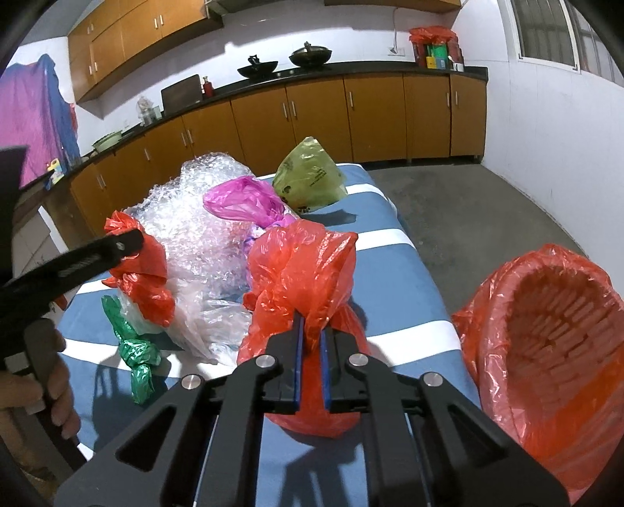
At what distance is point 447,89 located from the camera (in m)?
1.206

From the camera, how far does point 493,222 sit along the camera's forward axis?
100.1 centimetres

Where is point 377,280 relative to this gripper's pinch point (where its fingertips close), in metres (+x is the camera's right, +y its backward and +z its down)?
(0.058, -0.079, -0.013)

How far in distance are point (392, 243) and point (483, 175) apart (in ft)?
5.920

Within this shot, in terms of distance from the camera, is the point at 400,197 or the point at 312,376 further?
the point at 400,197

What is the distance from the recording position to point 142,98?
1.380m

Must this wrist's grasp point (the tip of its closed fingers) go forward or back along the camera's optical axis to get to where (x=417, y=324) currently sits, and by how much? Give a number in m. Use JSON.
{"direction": "forward", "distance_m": 0.036}

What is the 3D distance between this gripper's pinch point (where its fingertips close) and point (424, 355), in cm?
8.6

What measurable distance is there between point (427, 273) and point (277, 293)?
161 millimetres

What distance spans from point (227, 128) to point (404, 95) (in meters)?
1.222

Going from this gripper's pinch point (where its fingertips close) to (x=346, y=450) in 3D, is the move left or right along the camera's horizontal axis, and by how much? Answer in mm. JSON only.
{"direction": "right", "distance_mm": 19}

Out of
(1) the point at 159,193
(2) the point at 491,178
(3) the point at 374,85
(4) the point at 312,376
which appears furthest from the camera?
(2) the point at 491,178

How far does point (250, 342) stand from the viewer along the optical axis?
0.401 feet

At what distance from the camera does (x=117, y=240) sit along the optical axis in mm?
135

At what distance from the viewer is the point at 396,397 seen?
0.056m

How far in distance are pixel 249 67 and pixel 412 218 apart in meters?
1.483

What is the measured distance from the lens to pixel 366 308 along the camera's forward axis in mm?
187

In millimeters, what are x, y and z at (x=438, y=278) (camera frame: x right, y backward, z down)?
(479, -813, 94)

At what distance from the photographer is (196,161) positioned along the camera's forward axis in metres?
0.282

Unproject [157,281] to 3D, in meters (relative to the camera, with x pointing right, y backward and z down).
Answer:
(-0.124, -0.164, 0.022)

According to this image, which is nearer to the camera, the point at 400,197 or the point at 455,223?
the point at 455,223

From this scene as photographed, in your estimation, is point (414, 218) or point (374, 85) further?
point (374, 85)

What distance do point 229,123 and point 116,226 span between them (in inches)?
59.99

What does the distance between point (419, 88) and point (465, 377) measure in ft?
5.760

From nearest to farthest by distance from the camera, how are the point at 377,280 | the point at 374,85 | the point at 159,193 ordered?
the point at 377,280 → the point at 159,193 → the point at 374,85

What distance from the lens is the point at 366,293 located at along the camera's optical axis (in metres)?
0.199

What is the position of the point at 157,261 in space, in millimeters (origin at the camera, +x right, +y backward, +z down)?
(-130, -174, 7)
